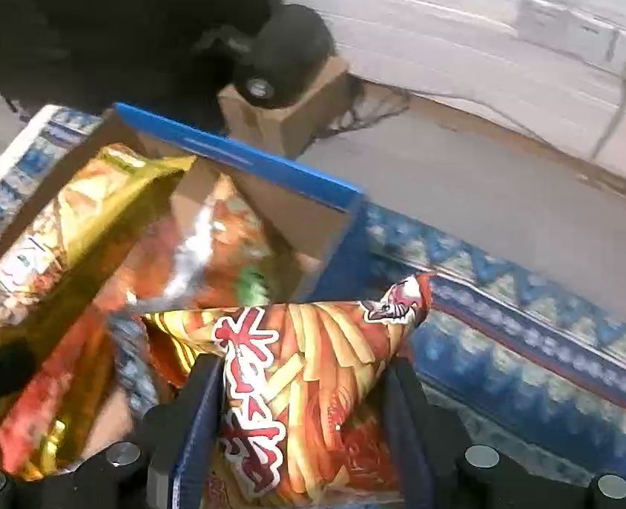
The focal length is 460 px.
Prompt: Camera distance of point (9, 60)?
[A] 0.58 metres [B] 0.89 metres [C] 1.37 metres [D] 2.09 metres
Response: A

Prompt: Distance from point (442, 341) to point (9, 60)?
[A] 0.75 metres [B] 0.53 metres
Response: A

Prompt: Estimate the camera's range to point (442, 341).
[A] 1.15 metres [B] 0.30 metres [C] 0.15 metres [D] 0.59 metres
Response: B

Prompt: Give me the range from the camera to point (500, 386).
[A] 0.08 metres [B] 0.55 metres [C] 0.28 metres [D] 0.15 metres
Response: C

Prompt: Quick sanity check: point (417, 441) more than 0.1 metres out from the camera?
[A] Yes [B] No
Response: B

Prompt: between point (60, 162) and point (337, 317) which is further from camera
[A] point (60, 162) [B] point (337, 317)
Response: A

